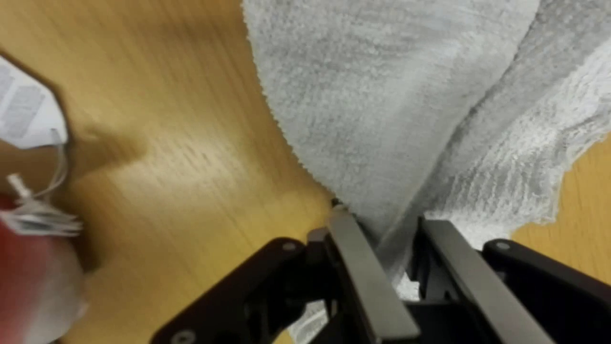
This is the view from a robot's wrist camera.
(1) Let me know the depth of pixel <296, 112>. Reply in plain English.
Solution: Looks like 14.0 cm.
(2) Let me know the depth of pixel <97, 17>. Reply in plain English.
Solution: Looks like 13.7 cm.
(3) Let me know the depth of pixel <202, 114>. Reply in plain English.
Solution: Looks like 15.6 cm.
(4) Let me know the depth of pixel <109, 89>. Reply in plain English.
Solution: Looks like 14.8 cm.
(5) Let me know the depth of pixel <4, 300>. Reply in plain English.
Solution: Looks like 12.2 cm.
